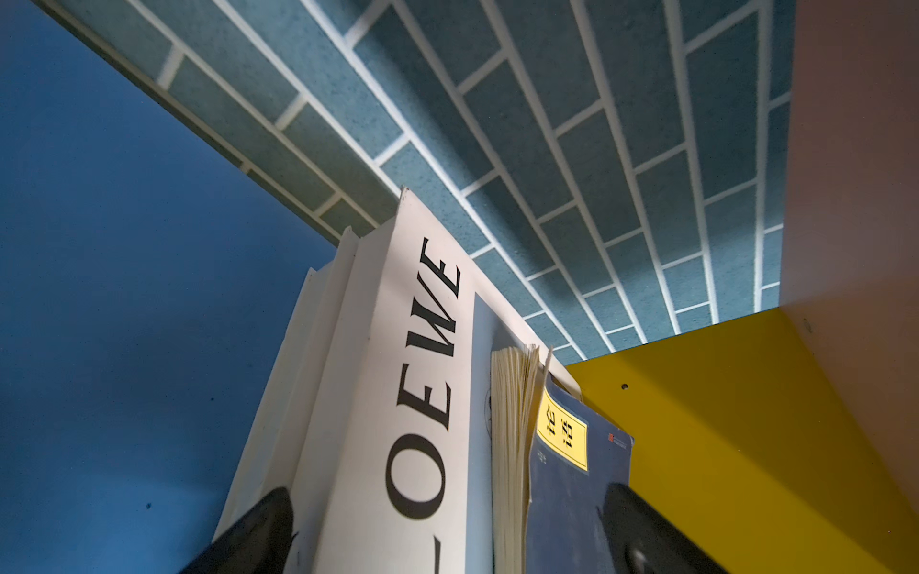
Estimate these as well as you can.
finger-to-blue board at pixel <98, 298> gap: 0.152 metres
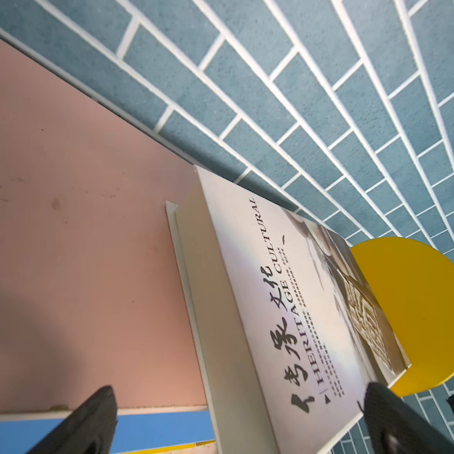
finger-to-Heritage Cultural book at pixel <279, 314> gap: 0.074 metres
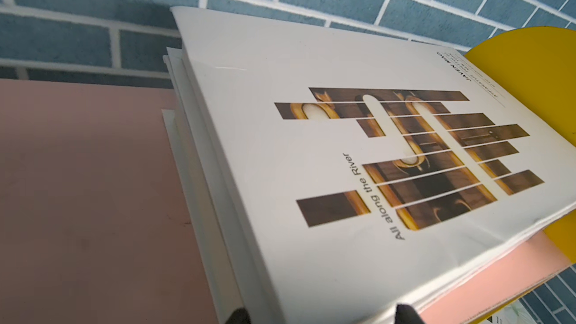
finger-to-brown-bar book at pixel <366, 155> gap: 0.068 metres
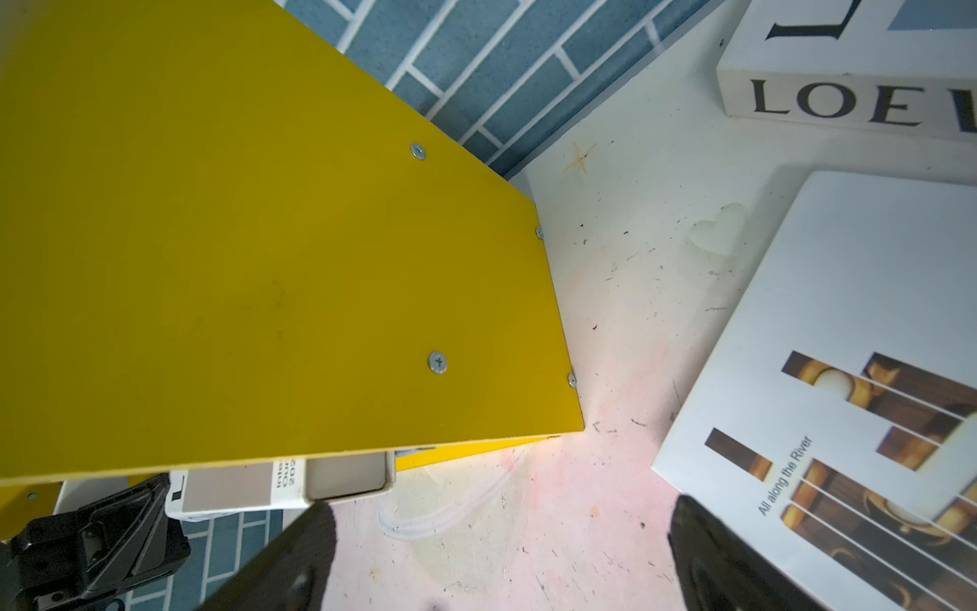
finger-to-LOEWE book at pixel <846, 106> gap: 0.254 metres
